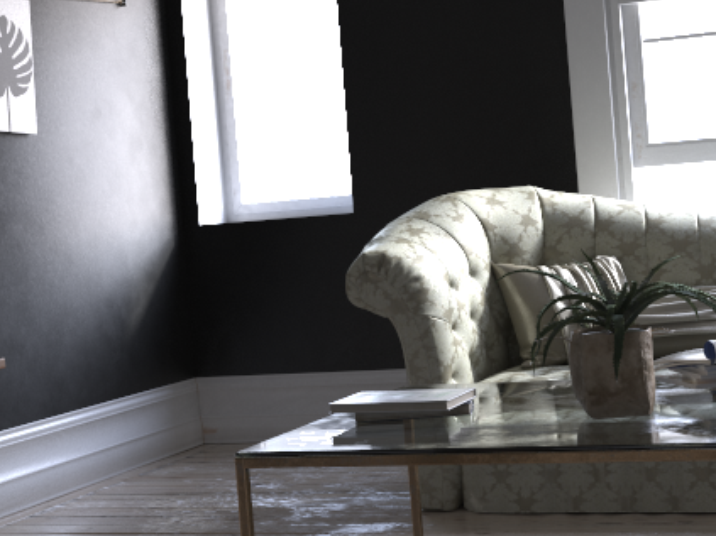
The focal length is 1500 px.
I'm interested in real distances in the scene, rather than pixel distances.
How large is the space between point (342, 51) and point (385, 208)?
0.78m

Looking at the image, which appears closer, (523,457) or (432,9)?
(523,457)

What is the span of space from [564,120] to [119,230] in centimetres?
210

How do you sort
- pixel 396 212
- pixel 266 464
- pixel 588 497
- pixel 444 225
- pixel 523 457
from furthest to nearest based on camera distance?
pixel 396 212
pixel 444 225
pixel 588 497
pixel 266 464
pixel 523 457

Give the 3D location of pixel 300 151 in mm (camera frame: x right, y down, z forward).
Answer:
(-291, -593, 7608)

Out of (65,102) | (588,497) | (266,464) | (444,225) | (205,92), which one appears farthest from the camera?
(205,92)

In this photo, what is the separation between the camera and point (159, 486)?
6.36 meters

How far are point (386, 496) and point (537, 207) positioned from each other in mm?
1311

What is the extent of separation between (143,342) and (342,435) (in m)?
3.74

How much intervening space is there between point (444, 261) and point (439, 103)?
160cm

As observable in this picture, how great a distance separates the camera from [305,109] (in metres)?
7.59

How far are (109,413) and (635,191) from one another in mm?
2533

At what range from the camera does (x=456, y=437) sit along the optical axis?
330cm

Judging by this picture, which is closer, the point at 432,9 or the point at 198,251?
the point at 432,9

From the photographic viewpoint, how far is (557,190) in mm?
6774

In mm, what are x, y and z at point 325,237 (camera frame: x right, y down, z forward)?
(-153, -147, 7216)

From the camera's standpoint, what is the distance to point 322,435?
138 inches

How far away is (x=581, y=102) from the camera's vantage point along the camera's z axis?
657 cm

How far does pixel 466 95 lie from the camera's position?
22.7ft

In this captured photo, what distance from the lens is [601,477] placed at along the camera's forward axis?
16.6ft

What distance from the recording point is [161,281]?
727 cm

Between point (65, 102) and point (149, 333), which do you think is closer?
point (65, 102)

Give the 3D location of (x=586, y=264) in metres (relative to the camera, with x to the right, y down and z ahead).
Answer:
(0.89, -0.01, 5.83)
